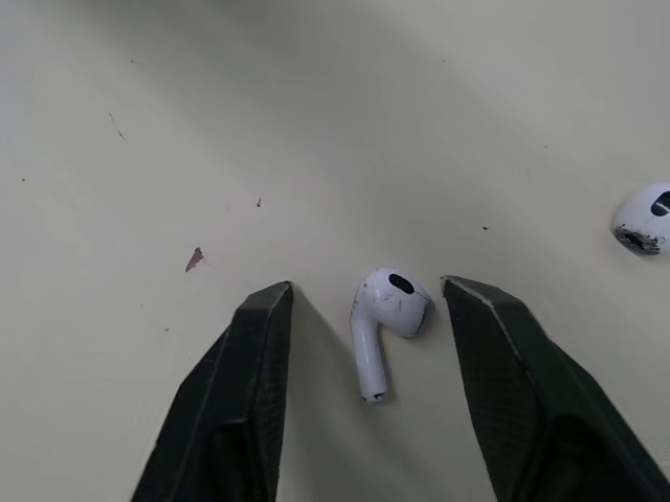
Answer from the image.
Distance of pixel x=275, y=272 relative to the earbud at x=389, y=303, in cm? About 3.0 centimetres.
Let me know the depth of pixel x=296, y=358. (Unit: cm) About 10.0 centimetres.
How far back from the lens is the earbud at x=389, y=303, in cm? About 9.8 centimetres.
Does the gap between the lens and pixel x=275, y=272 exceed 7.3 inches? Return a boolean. False
